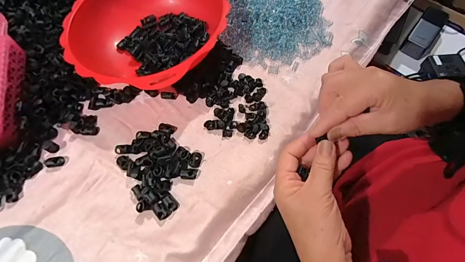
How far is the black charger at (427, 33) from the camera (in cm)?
66.1
